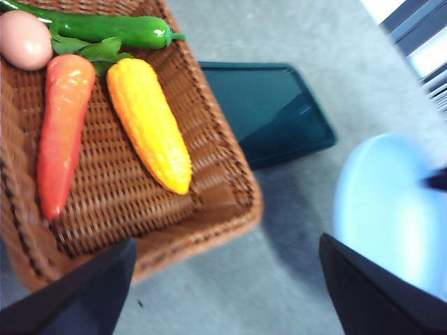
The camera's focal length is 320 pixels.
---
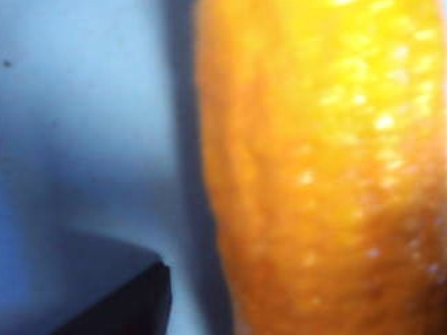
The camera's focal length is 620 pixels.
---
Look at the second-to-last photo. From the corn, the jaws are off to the right as seen in the photo.
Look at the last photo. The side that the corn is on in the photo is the right.
